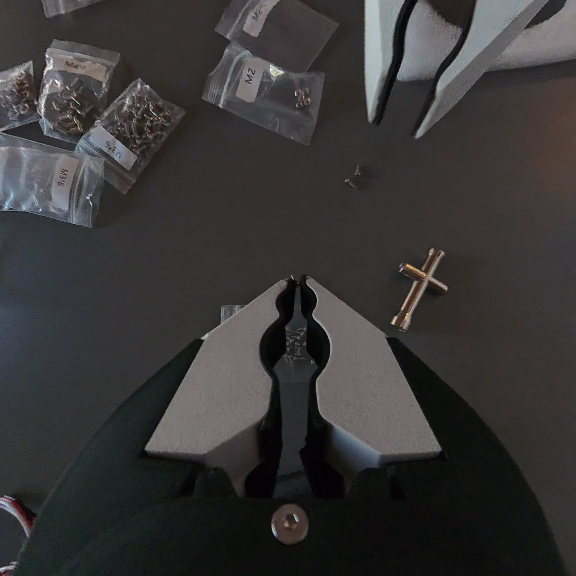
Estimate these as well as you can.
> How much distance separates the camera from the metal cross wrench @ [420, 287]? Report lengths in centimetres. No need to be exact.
Around 16 centimetres.
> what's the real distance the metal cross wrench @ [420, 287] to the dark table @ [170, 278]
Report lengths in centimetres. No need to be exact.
Around 14 centimetres.
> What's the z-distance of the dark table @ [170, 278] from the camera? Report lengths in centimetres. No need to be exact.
Around 18 centimetres.
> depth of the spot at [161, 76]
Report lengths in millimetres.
Around 199 millimetres.
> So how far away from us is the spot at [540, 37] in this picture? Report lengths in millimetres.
Around 164 millimetres.
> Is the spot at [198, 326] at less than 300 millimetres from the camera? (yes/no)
Yes.
